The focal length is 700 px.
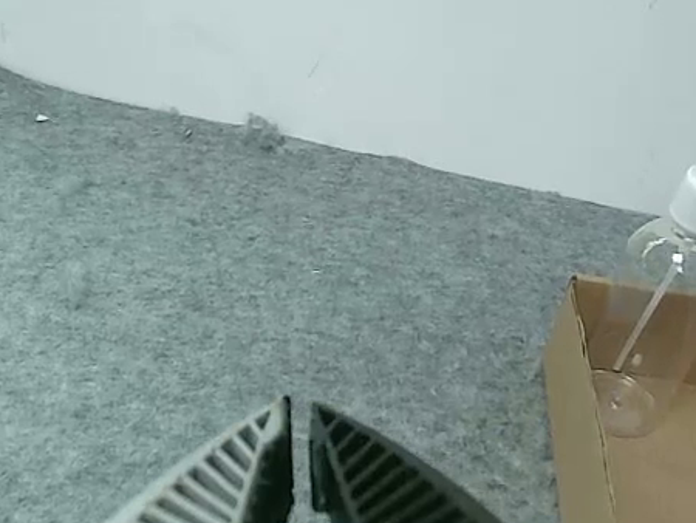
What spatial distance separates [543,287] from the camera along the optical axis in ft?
1.38

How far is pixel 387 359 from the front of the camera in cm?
36.6

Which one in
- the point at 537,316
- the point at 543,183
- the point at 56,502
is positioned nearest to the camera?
the point at 56,502

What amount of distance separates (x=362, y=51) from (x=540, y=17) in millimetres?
125

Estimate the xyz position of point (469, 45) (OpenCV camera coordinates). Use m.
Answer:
(0.083, -0.146, 0.482)

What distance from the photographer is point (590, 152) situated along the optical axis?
50.2 centimetres

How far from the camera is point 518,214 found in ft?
1.56

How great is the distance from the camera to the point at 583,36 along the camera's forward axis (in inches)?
17.95

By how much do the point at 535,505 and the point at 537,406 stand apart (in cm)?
6.0

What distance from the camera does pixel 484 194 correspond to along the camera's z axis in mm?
491

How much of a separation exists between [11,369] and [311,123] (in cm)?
31.2

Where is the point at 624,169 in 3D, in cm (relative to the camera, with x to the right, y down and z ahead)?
(19.9, -6.6, 50.3)

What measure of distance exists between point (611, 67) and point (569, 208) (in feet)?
0.31

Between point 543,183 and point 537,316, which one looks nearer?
point 537,316

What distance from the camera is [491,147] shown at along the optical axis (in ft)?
1.72

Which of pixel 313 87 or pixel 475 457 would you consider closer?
pixel 475 457

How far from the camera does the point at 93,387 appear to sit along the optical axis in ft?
1.07

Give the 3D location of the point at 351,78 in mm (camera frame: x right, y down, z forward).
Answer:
(3, -136, 527)

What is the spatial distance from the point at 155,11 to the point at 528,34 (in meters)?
0.28

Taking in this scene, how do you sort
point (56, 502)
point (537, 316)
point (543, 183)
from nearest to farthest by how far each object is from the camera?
point (56, 502)
point (537, 316)
point (543, 183)

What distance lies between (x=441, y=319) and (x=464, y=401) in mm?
58

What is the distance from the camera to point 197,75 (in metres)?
0.57

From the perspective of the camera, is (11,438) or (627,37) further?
(627,37)
